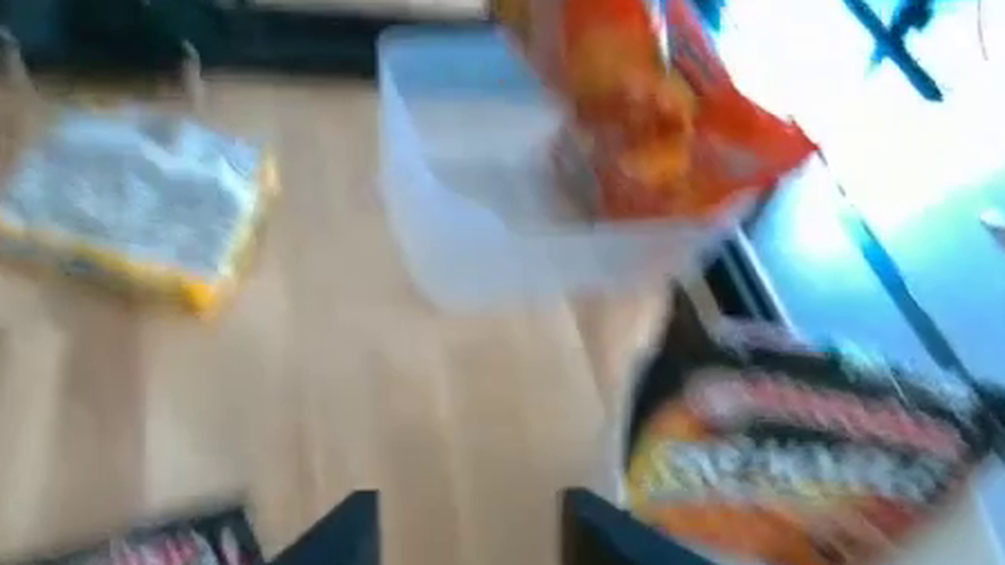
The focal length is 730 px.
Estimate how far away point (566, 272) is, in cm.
37.9
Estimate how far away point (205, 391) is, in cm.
34.4
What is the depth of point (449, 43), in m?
0.46
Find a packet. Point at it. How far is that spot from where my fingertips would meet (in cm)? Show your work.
Where the fingertips would meet: pixel (483, 517), depth ≈ 10.9 cm
Packet: pixel (804, 449), depth ≈ 27.9 cm
Ahead = object depth - fingertip depth = 27.9 - 10.9 = 17.0 cm
Right of the fingertips ≈ 14.0 cm
Down from the fingertips ≈ 0.3 cm
Distance = √(ahead² + right² + down²) = √(17.0² + 14.0² + 0.3²) = 22.0 cm
